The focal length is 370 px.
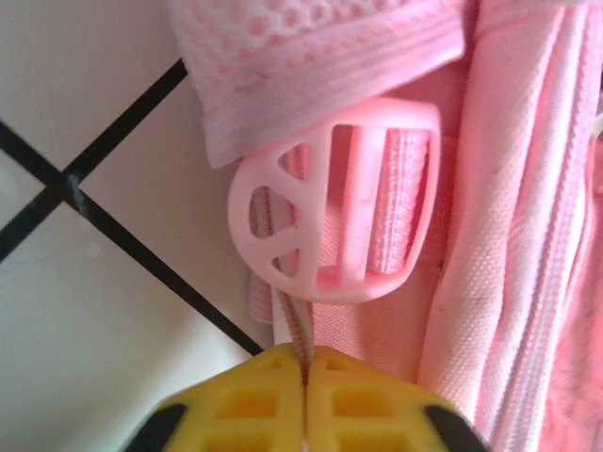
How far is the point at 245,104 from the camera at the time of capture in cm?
6.4

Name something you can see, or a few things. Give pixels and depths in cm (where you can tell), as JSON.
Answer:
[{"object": "pink plastic strap buckle", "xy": [334, 201]}, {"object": "thin webbing strip", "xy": [294, 325], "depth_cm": 8.1}]

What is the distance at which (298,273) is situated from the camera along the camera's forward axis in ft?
0.233

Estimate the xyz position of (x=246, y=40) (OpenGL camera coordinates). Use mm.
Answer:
(-9, 31, -61)

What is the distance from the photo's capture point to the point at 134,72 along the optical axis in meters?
0.083

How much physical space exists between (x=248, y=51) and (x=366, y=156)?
0.027 meters

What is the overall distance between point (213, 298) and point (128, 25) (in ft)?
0.231

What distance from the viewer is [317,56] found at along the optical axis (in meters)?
0.062

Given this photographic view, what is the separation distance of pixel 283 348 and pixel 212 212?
0.042 m

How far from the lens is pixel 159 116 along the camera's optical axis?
0.089 m

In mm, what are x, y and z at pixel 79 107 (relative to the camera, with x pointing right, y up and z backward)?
(-44, 24, -75)

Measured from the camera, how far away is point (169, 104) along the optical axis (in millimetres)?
90

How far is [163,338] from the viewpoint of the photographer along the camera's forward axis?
0.094 meters

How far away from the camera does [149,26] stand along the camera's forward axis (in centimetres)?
8.5

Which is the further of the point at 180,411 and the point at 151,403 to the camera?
the point at 151,403

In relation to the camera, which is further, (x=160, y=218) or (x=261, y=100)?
(x=160, y=218)

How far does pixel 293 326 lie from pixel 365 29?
0.059 m
